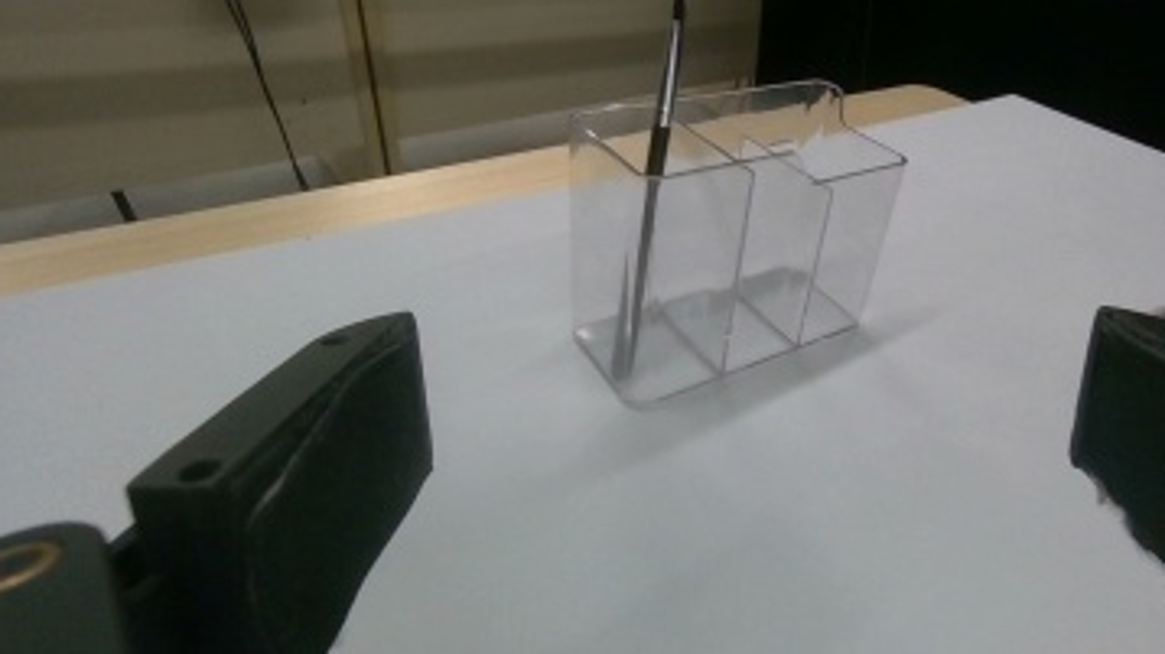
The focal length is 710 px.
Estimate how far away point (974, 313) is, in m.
0.353
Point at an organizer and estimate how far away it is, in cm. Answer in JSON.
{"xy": [756, 229], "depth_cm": 25.8}
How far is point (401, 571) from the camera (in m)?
0.213
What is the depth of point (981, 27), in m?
1.257
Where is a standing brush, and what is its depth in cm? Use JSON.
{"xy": [652, 187], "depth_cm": 22.2}
